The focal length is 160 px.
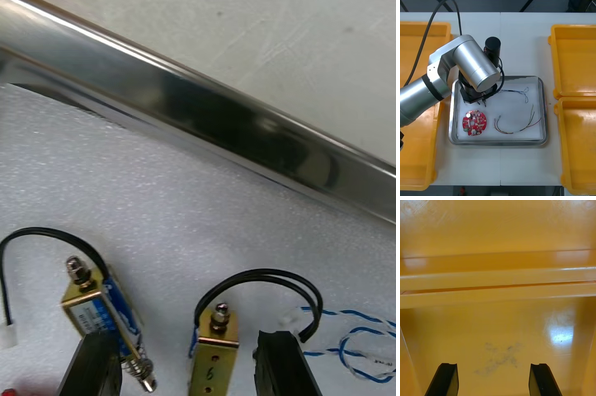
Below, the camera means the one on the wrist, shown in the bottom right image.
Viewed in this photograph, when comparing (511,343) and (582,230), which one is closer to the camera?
(582,230)

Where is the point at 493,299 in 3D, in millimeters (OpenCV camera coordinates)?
(-4, 2, 154)

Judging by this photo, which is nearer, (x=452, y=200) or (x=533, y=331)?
(x=452, y=200)

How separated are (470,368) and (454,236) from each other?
213mm

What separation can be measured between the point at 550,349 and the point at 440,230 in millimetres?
243

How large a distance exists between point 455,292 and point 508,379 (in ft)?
0.720

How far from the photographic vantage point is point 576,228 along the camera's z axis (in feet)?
0.634

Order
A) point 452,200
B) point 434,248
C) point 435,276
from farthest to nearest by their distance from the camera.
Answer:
point 434,248, point 452,200, point 435,276

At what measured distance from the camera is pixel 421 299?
14.9cm

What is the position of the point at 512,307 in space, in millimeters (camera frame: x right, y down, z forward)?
(20, 14, 234)

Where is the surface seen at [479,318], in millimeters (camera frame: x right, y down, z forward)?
(-27, 29, 237)

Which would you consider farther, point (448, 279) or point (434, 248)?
point (434, 248)

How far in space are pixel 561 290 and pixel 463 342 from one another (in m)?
0.170

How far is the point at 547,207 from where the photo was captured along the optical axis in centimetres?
18.0

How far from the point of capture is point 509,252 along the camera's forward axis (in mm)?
198

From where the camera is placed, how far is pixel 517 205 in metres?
0.177

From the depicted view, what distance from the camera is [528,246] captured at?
197mm

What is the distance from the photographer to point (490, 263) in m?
0.167

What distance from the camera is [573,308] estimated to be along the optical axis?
243 mm

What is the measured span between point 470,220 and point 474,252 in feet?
0.117

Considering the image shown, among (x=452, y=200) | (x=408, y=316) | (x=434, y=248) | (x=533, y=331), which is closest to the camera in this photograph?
(x=452, y=200)

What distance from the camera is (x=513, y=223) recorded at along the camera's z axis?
185mm
